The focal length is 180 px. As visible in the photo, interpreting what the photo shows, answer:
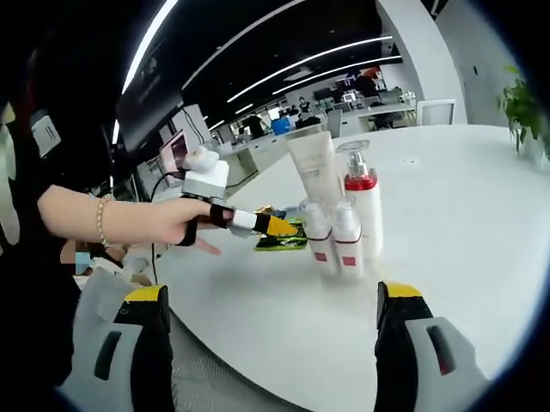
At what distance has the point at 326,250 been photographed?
205 mm

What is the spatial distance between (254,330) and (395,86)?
6125 millimetres

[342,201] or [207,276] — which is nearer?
[342,201]

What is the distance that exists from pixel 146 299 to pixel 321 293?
21.4 cm

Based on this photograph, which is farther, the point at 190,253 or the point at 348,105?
the point at 348,105

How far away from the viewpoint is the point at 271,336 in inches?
7.41

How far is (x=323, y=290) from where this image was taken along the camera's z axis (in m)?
0.226

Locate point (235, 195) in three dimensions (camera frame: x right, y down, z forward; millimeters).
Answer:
(-167, -50, 797)

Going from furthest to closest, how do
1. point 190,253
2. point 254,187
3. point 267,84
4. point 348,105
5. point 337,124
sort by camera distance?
point 267,84, point 348,105, point 337,124, point 254,187, point 190,253

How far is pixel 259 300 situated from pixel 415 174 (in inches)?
18.36

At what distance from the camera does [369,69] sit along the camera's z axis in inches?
144.01

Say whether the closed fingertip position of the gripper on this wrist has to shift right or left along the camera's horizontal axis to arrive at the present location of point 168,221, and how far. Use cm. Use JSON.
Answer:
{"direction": "left", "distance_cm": 15.2}

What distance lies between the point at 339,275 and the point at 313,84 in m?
5.887

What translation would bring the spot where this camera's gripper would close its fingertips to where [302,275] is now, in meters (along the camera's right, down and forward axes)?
(0.035, 0.053, 0.139)

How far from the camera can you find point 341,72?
4.045 metres

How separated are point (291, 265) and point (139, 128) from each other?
90.9cm

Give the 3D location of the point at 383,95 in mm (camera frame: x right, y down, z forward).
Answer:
(2295, -2296, 2711)

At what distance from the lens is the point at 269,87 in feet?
15.624

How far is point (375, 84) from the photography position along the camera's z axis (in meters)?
3.024

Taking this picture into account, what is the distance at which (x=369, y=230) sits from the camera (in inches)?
8.00

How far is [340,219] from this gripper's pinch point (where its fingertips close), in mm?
84

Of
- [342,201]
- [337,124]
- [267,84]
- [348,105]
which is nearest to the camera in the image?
[342,201]

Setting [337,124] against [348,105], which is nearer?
[337,124]

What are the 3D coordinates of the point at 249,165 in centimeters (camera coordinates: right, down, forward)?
(-52.5, -94.8, 407.0)

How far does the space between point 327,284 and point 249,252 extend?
0.631 ft

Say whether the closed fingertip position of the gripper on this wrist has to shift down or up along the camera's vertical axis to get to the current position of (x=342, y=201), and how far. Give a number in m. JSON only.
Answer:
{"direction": "up", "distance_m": 0.061}

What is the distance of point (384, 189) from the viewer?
374 mm
